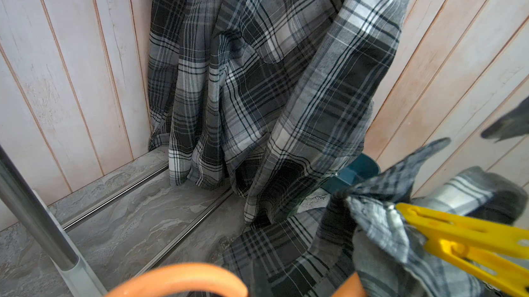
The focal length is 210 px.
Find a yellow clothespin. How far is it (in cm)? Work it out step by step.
Pixel: (462, 238)
Edge pixels: (465, 271), (491, 221)
Apparent span = sqrt((491 - 465)^2 + (271 - 221)^2) = 56 px
Real span ≈ 2.3 cm
Distance = focal length * real span / apparent span = 210 * 2.3 / 56 = 8.6 cm
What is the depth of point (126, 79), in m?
0.452
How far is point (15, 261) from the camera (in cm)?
34.6
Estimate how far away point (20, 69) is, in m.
0.321
